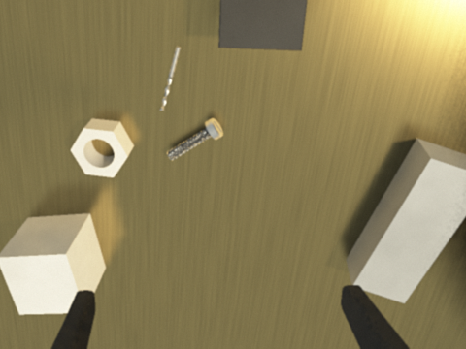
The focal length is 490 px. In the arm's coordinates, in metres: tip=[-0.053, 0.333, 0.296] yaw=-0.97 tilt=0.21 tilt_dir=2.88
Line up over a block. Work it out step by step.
Block: at (415, 219)
Going straight down, the gripper lands at: (246, 67)
Gap right in the picture ~ 0.124 m
Gap up in the picture ~ -0.096 m
Picture right, in the arm's axes = (cos(yaw), sin(yaw)) = (cos(-0.97), sin(-0.97)) = (0.565, -0.825)
Picture up, in the arm's axes = (-sin(yaw), cos(yaw)) = (0.825, 0.565)
Move = gap right * picture right + gap up * picture up = 0.124 * (0.565, -0.825) + (-0.096) * (0.825, 0.565) = (-0.009, -0.157) m
Goal = tip + move = (-0.053, 0.333) + (-0.009, -0.157) = (-0.062, 0.176) m
Distance to move = sqrt((-0.009)**2 + (-0.157)**2) = 0.157 m
Already lined up (within 0.02 m)? 0.157 >= 0.02, so no
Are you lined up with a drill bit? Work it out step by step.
Drill bit: at (171, 76)
Going straight down, the gripper lands at: (246, 67)
Gap right in the picture ~ -0.053 m
Gap up in the picture ~ -0.007 m
Picture right, in the arm's axes = (cos(yaw), sin(yaw)) = (cos(-0.97), sin(-0.97)) = (0.565, -0.825)
Picture up, in the arm's axes = (-sin(yaw), cos(yaw)) = (0.825, 0.565)
Move = gap right * picture right + gap up * picture up = -0.053 * (0.565, -0.825) + (-0.007) * (0.825, 0.565) = (-0.036, 0.040) m
Goal = tip + move = (-0.053, 0.333) + (-0.036, 0.040) = (-0.089, 0.373) m
Distance to move = sqrt((-0.036)**2 + 0.040**2) = 0.054 m
Lined up (within 0.02 m)? 0.054 >= 0.02, so no
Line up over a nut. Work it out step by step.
Nut: at (98, 160)
Going straight down, the gripper lands at: (246, 67)
Gap right in the picture ~ -0.112 m
Gap up in the picture ~ -0.075 m
Picture right, in the arm's axes = (cos(yaw), sin(yaw)) = (cos(-0.97), sin(-0.97)) = (0.565, -0.825)
Picture up, in the arm's axes = (-sin(yaw), cos(yaw)) = (0.825, 0.565)
Move = gap right * picture right + gap up * picture up = -0.112 * (0.565, -0.825) + (-0.075) * (0.825, 0.565) = (-0.125, 0.050) m
Goal = tip + move = (-0.053, 0.333) + (-0.125, 0.050) = (-0.178, 0.383) m
Distance to move = sqrt((-0.125)**2 + 0.050**2) = 0.135 m
Already lined up (within 0.02 m)? 0.135 >= 0.02, so no
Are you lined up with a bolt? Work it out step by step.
Bolt: at (197, 139)
Going straight down, the gripper lands at: (246, 67)
Gap right in the picture ~ -0.033 m
Gap up in the picture ~ -0.052 m
Picture right, in the arm's axes = (cos(yaw), sin(yaw)) = (cos(-0.97), sin(-0.97)) = (0.565, -0.825)
Picture up, in the arm's axes = (-sin(yaw), cos(yaw)) = (0.825, 0.565)
Move = gap right * picture right + gap up * picture up = -0.033 * (0.565, -0.825) + (-0.052) * (0.825, 0.565) = (-0.062, -0.002) m
Goal = tip + move = (-0.053, 0.333) + (-0.062, -0.002) = (-0.115, 0.331) m
Distance to move = sqrt((-0.062)**2 + (-0.002)**2) = 0.062 m
Lined up (within 0.02 m)? 0.062 >= 0.02, so no
